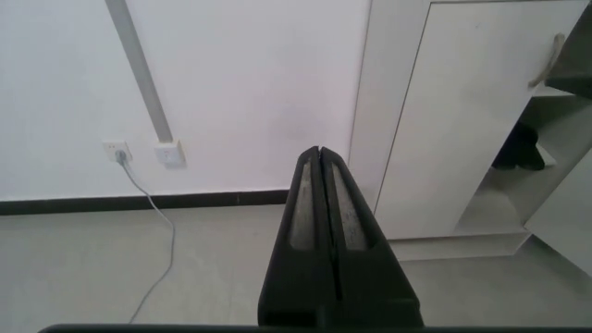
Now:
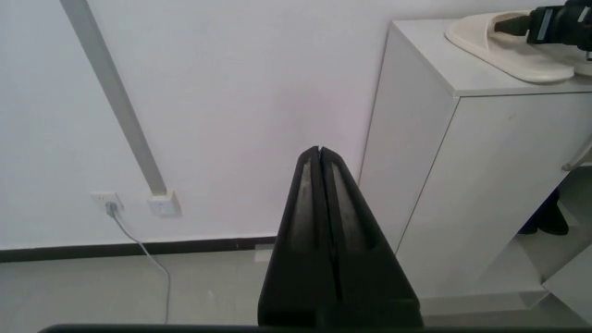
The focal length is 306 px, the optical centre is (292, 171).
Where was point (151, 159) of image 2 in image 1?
[159, 104]
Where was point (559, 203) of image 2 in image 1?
[537, 143]
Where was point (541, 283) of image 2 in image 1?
[522, 224]
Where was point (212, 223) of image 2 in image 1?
[215, 175]
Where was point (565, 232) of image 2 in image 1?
[541, 167]
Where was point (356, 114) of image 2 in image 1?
[348, 59]
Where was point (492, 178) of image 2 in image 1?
[466, 94]
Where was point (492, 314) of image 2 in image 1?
[479, 260]
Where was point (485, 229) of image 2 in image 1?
[464, 154]
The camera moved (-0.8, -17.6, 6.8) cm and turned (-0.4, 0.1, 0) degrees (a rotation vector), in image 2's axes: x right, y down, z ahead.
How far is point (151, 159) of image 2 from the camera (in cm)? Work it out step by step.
Match in image 1: (159, 104)
Lens distortion: small
Corrected for the turn = (159, 104) rotated by (0.4, -0.1, 0) degrees = (158, 102)
Disparity in y = 102 - 159 = -57 px
Pixels from centre = 102 - 171 = -69 px
Depth = (focal length · move down - pixels from centre · move ahead) / disparity = (306 · (-17.6) - (-69) · 6.8) / (-57) = (-5385.6 - (-469.2)) / (-57) = -4916.4 / (-57) = 86.3 cm
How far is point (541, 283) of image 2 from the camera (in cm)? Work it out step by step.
Match in image 1: (522, 224)
Lens distortion: small
Corrected for the turn = (522, 224) rotated by (0.4, -0.1, 0) degrees = (521, 222)
Disparity in y = 222 - 283 = -61 px
Pixels from centre = 222 - 171 = 51 px
Depth = (focal length · move down - pixels from centre · move ahead) / disparity = (306 · (-17.6) - 51 · 6.8) / (-61) = (-5385.6 - 346.8) / (-61) = -5732.4 / (-61) = 94.0 cm
